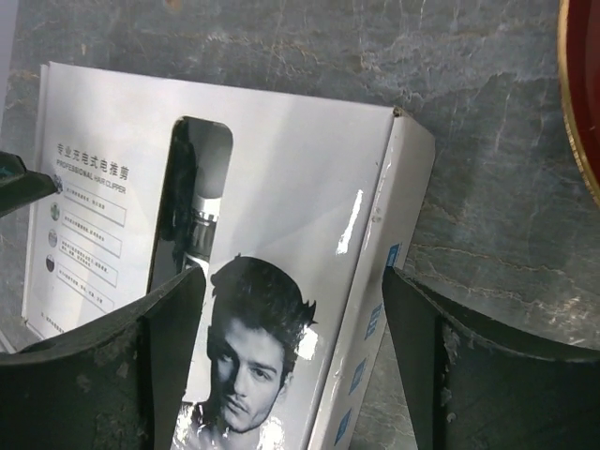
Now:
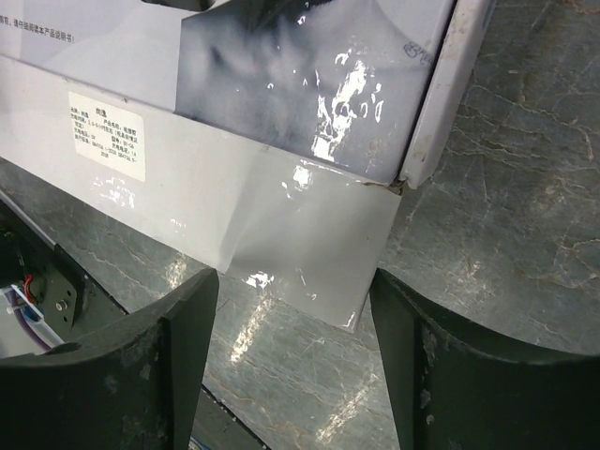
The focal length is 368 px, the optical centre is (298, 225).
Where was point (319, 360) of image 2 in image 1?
out of view
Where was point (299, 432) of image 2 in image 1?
out of view
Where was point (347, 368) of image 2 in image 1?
out of view
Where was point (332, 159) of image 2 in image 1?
out of view
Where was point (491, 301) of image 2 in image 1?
out of view
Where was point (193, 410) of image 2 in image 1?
on the gripper
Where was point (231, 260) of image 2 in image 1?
out of view
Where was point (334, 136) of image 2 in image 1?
out of view
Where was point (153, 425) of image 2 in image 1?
on the gripper
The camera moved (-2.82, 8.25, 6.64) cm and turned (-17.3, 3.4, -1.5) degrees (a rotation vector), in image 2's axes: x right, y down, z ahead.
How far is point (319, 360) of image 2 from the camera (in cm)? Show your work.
Match in image 1: out of view, so can't triangulate
Depth by eye ≈ 23.7 cm
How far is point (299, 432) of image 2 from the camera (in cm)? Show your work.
Match in image 1: out of view, so can't triangulate
Depth by eye ≈ 26.7 cm
